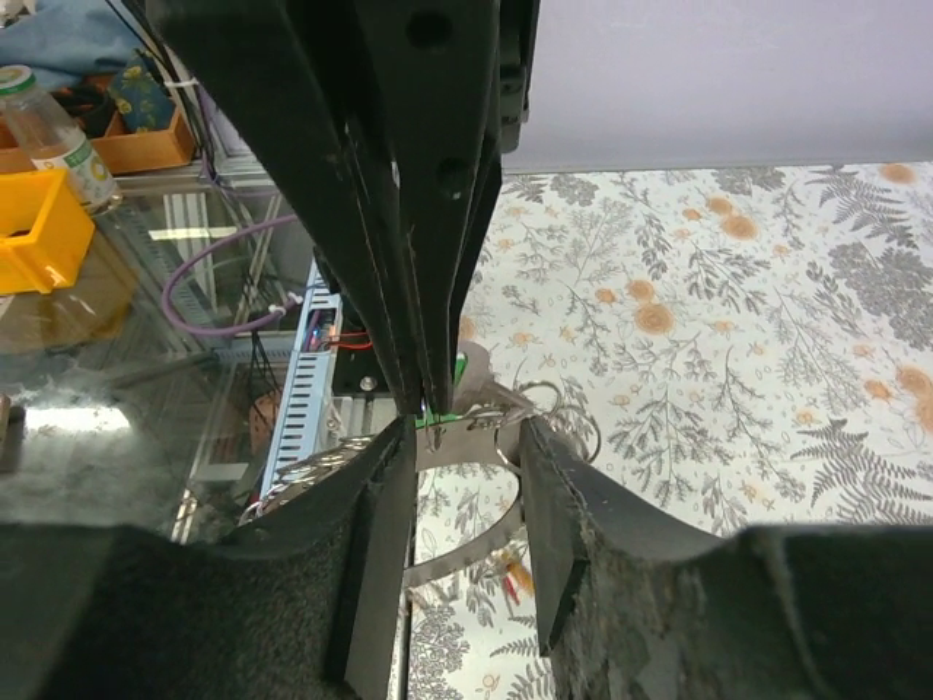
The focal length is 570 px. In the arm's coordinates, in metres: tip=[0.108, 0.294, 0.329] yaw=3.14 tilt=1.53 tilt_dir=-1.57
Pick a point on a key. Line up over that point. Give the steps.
Key: pixel (477, 390)
Going straight down, the gripper lands at: (494, 657)
Offset right in the picture ~ 0.001 m
Offset up in the picture ~ 0.030 m
Picture right, in the arm's axes = (cos(yaw), sin(yaw)) = (cos(3.14), sin(3.14)) = (-1.000, 0.002)
Picture up, in the arm's axes = (-sin(yaw), cos(yaw)) = (-0.002, -1.000)
Move = offset right * picture right + offset up * picture up = 0.001 * (-1.000, 0.002) + 0.030 * (-0.002, -1.000) = (-0.001, -0.030) m
Target = tip + move = (0.108, 0.294) + (-0.001, -0.030) = (0.107, 0.264) m
Length of the move = sqrt((-0.001)**2 + (-0.030)**2) = 0.030 m
Lined up to begin with (within 0.02 m)? 0.030 >= 0.02, so no
